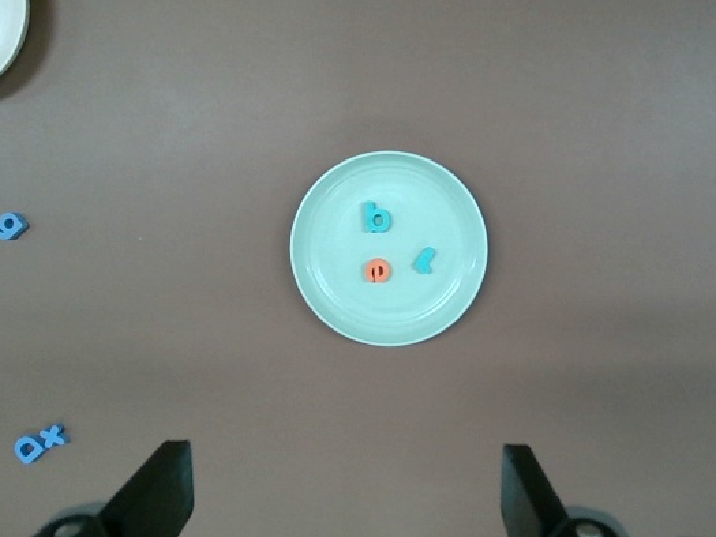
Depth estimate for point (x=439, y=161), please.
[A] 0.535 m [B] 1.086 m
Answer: A
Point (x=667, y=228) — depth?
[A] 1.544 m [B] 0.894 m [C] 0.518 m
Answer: C
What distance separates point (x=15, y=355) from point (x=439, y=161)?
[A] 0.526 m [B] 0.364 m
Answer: A
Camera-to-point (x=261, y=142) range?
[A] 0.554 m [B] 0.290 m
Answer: A
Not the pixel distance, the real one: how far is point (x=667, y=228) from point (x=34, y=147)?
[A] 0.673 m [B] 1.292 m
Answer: A
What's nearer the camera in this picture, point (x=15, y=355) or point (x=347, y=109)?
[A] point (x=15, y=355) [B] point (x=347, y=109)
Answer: B
